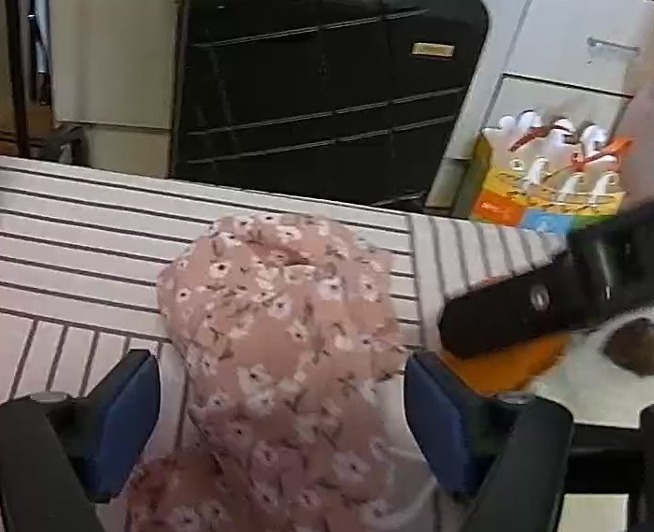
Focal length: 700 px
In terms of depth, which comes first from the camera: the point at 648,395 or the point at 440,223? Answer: the point at 648,395
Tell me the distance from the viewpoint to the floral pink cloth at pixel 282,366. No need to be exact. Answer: 14 cm
